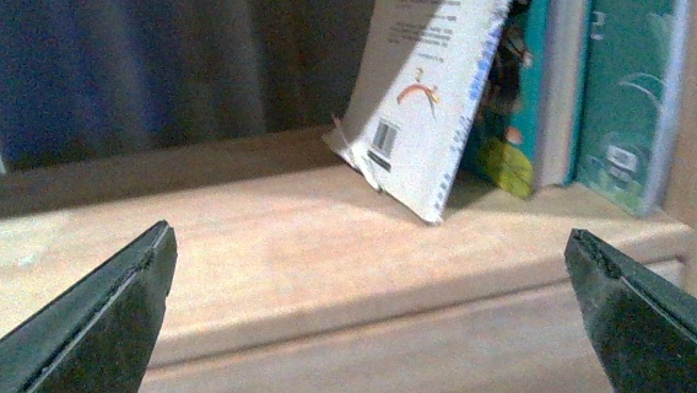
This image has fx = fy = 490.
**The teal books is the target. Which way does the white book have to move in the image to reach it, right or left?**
right

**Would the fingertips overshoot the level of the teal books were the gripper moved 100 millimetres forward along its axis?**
no

